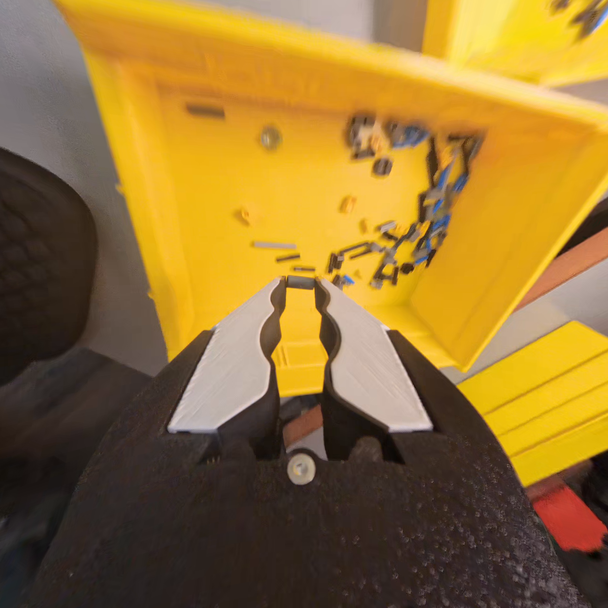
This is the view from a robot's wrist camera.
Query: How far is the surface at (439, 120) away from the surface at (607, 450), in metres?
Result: ~2.686 metres
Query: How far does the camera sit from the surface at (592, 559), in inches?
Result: ~117.2 inches
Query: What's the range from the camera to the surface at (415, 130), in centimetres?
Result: ~20.5 centimetres
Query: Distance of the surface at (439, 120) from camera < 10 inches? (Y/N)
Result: Y
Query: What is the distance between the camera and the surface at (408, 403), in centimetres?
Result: ~6.9 centimetres
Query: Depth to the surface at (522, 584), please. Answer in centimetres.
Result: ~3.8 centimetres
